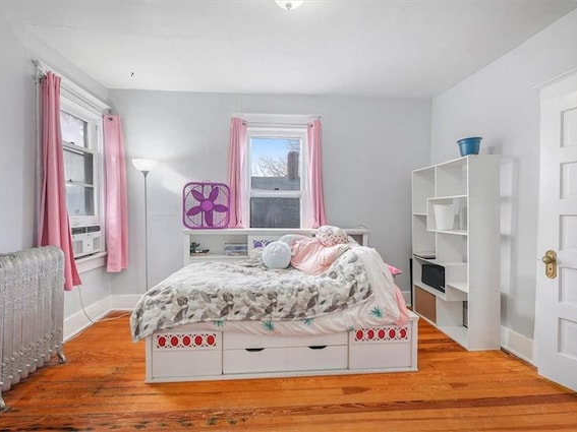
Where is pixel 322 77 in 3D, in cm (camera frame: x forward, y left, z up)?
(310, -34, 140)

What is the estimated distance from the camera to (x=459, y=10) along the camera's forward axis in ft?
6.79

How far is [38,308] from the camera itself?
6.64 ft

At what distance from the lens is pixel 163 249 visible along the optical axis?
11.5 feet

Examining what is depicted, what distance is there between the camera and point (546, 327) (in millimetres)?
2095

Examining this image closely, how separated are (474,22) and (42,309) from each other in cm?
364

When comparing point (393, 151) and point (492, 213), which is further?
point (393, 151)

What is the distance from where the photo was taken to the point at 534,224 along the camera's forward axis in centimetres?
239

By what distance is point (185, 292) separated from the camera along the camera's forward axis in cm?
205

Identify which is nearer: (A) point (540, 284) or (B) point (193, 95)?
(A) point (540, 284)

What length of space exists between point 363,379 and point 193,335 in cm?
119

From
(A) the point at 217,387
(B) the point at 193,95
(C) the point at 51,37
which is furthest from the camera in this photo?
(B) the point at 193,95

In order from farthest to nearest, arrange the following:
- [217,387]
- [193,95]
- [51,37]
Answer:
[193,95] → [51,37] → [217,387]

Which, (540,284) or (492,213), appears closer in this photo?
(540,284)

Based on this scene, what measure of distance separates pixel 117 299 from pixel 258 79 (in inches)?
114

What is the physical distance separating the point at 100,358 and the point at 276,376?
1411mm

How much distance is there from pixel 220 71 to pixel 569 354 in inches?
137

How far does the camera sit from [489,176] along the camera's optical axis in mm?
2574

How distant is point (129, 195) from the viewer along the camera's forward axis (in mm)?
3453

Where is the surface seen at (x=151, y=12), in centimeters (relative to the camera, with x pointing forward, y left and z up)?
(207, 94, 139)

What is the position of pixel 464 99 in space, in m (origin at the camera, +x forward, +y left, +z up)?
(3.18, -1.81, 1.21)

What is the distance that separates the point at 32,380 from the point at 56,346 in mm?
246

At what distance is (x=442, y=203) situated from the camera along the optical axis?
10.4 feet
